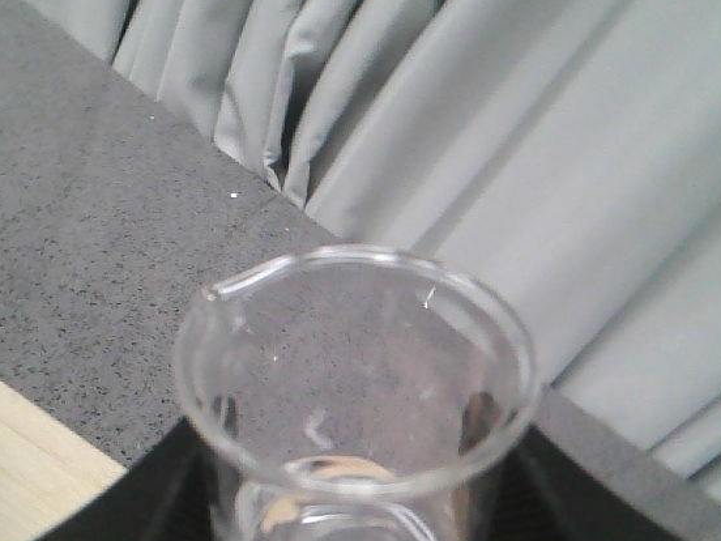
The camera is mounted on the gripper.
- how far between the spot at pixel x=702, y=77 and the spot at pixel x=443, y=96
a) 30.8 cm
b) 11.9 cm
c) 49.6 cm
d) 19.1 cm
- d) 19.1 cm
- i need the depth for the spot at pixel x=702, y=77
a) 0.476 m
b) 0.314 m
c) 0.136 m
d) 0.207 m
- a) 0.476 m
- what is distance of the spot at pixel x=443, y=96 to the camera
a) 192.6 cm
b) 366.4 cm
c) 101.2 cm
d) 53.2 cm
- d) 53.2 cm
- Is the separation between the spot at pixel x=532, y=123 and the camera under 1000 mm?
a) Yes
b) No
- a) Yes
